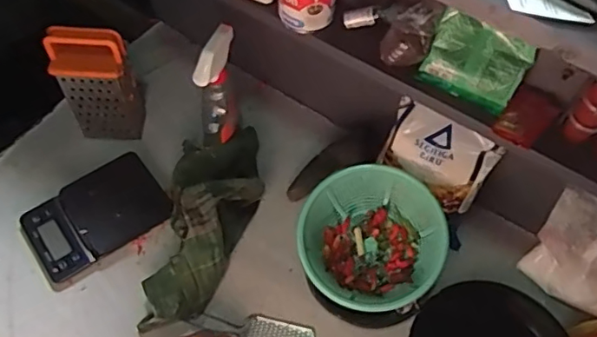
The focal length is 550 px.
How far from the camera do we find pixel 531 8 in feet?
1.18

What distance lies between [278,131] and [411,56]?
0.33 metres

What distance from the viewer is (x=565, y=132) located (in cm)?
63.5

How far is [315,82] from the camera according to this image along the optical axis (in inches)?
40.62

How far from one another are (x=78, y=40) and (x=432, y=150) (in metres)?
0.51

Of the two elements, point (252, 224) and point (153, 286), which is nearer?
point (153, 286)

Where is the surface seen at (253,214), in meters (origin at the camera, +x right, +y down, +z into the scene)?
(-0.069, 0.070, 0.856)

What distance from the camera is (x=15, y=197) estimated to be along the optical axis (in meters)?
0.87

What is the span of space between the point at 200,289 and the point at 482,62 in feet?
1.52

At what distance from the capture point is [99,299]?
0.78m

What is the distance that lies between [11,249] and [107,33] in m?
0.35

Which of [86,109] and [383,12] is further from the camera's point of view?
[86,109]

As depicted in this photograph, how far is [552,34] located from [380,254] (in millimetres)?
483

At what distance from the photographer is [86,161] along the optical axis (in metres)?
0.90

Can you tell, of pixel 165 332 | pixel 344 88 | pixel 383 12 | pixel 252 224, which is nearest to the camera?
pixel 383 12

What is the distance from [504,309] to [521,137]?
0.859ft

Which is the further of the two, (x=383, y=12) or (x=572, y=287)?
(x=572, y=287)

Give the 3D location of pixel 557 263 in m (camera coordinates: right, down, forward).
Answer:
(0.368, 0.135, 0.788)

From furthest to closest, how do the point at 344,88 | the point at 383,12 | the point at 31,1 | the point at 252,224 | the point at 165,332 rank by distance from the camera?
the point at 31,1, the point at 344,88, the point at 252,224, the point at 165,332, the point at 383,12

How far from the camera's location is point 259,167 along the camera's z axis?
90.0 centimetres

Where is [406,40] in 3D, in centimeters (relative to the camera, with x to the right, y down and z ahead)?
(12.9, -15.3, 66.2)

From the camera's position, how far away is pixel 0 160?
894 mm

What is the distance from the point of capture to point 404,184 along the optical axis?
795 mm
